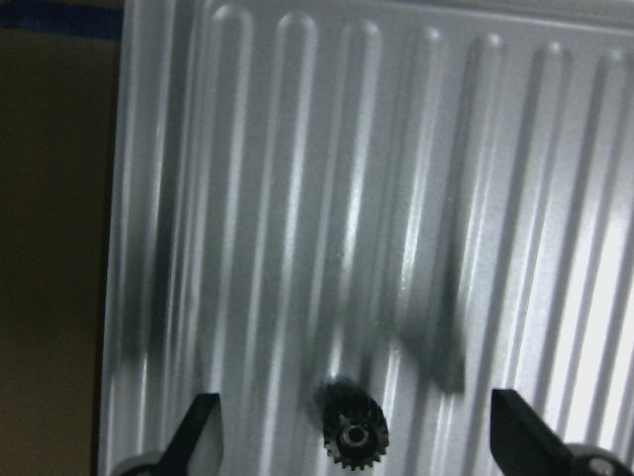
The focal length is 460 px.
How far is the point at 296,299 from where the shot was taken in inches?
6.12

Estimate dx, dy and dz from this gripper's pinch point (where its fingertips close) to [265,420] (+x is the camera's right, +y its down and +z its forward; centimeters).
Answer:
(-3.0, 0.6, 0.1)

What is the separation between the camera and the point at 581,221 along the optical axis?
150mm

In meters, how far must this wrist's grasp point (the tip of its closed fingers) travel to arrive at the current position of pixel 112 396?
0.084

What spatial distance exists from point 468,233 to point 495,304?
0.026 metres

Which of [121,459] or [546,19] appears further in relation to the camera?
[121,459]

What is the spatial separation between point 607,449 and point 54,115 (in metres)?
0.221

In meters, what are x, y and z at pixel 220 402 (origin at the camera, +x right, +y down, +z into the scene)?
(-0.031, 0.052, 0.145)

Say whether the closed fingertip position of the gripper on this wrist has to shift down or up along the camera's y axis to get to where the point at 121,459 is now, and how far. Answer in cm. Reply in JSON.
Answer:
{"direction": "down", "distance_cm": 2.2}

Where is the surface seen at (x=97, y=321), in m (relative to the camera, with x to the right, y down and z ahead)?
(-0.077, 0.029, 0.160)

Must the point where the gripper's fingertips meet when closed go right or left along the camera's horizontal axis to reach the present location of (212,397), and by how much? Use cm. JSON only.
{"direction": "left", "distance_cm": 4.4}

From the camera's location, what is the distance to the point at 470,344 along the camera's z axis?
0.513 ft

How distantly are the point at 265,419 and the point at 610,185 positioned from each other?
13.9 cm

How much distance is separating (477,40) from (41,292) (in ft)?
0.548

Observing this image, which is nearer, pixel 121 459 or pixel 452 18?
pixel 452 18

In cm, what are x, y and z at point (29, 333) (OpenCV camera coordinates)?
(-10.2, 3.4, 16.1)

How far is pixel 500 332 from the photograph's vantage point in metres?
0.156

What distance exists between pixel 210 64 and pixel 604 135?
0.127 metres

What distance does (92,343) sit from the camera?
0.161m

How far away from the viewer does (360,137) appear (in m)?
0.148

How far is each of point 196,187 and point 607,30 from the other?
0.139m

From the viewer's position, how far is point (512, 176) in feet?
0.488

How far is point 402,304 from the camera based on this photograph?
0.155 metres

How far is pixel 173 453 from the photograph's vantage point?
0.113 meters
